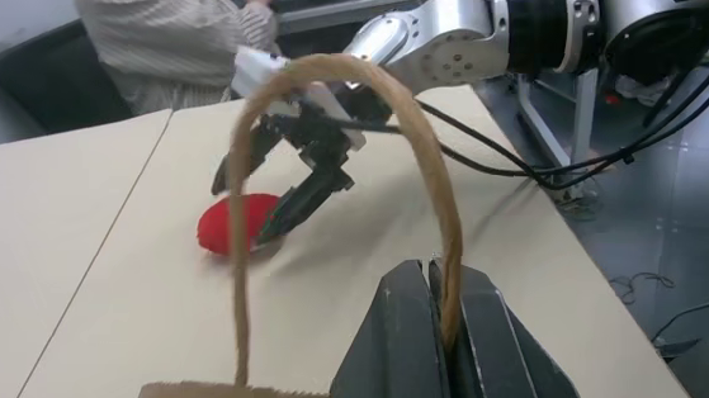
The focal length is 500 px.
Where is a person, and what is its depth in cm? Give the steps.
Position in the image: (156, 20)
Endpoints: (83, 23), (277, 23)
Size in the image = 277 - 83 = 194 px
True size ~ 37.4 cm
Depth = focal length * true size / size in the image = 500 * 37.4 / 194 = 96.4 cm
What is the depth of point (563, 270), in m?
0.352
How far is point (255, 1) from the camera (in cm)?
113.2
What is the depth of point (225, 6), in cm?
100.6
